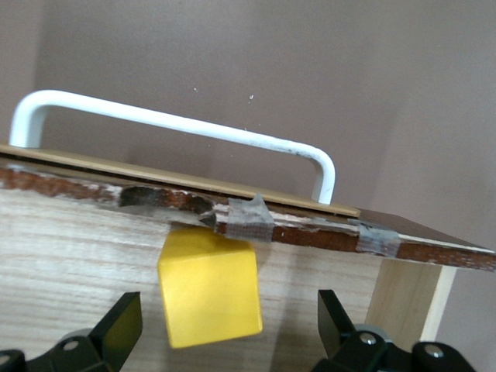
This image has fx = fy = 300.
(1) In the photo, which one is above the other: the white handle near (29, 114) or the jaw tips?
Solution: the white handle near (29, 114)
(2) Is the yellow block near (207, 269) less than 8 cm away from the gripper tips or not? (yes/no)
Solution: yes
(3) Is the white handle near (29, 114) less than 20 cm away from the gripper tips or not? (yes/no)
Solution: yes
